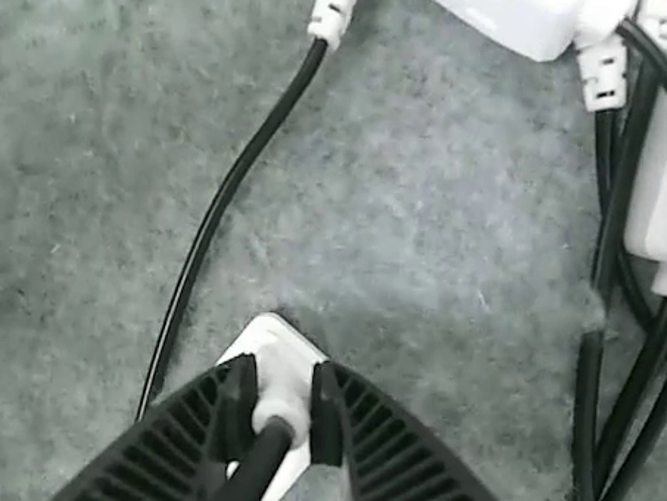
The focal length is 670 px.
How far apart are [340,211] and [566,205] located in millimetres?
53

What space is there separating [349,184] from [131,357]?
2.62 inches

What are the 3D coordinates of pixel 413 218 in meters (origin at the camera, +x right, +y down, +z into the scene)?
(0.019, -0.007, 0.160)

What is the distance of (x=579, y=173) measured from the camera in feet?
0.529

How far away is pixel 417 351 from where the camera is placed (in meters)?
0.160

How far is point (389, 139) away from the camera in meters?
0.160

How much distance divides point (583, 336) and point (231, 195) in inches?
3.53

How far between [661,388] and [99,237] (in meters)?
0.137

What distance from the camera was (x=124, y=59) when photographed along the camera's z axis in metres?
0.158

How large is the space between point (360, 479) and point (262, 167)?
0.084 meters

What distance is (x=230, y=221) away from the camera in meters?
0.159

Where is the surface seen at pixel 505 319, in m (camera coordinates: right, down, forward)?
(0.041, 0.016, 0.160)

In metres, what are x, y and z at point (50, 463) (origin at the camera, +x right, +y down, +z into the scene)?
(-0.068, 0.051, 0.157)

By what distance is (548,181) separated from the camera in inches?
6.34

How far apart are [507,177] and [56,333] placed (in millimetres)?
114

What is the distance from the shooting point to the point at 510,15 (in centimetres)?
14.9

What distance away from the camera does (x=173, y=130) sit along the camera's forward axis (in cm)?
15.8

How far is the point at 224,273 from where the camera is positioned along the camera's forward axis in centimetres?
15.9
